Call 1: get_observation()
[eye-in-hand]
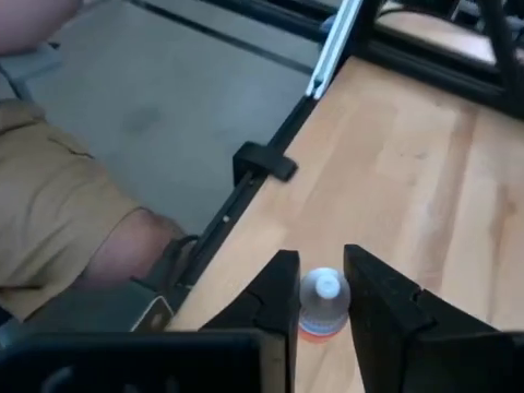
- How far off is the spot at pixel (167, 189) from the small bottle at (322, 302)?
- 1.19 meters.
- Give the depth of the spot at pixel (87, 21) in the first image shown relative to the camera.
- 1.81 meters.
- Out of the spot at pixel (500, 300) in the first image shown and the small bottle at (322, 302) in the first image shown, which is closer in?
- The small bottle at (322, 302) in the first image shown.
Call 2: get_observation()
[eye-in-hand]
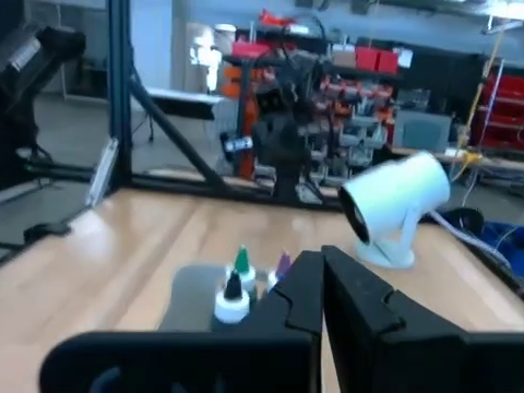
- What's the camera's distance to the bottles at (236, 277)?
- 0.28 meters.
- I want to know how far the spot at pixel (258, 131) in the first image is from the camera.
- 1.42 meters.
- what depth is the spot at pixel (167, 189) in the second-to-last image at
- 1.24 meters.
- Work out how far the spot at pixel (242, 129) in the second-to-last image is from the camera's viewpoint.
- 1.42 meters.
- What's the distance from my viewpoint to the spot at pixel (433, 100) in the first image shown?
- 0.43 meters.
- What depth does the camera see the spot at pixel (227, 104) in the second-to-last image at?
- 1.50 meters.
